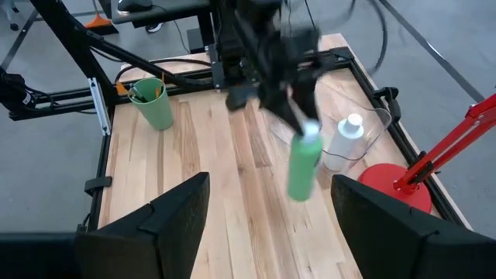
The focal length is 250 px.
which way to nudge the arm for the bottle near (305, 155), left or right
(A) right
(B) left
A
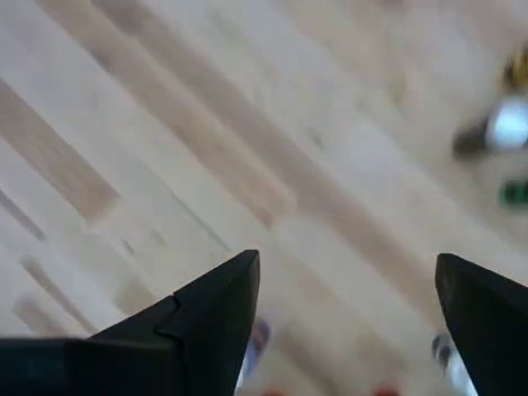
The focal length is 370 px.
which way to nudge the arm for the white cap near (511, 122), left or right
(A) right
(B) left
A
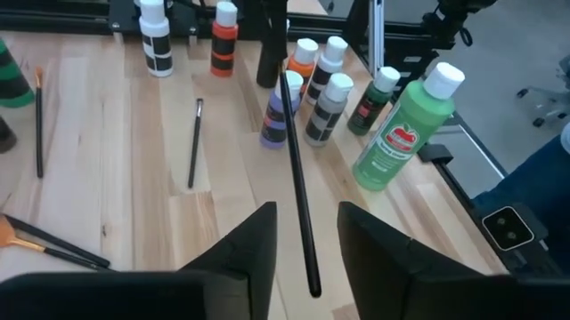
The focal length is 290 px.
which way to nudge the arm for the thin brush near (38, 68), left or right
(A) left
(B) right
A
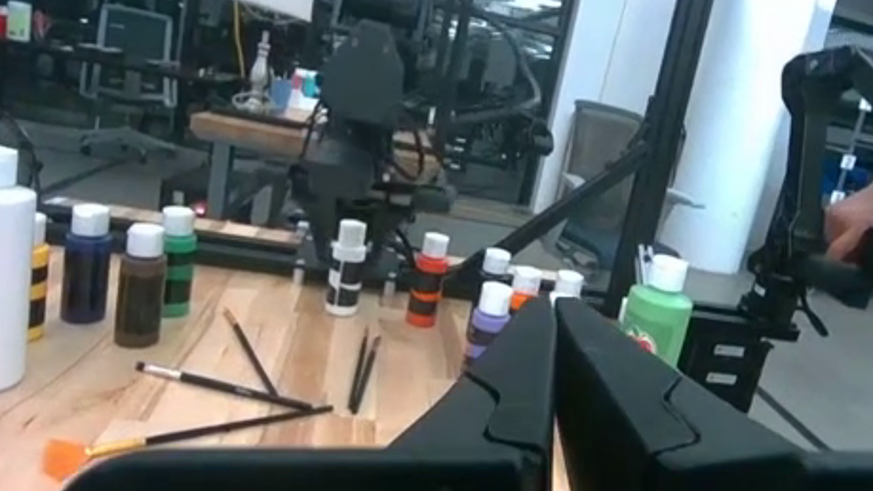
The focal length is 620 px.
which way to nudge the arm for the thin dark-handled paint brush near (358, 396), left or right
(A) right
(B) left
B
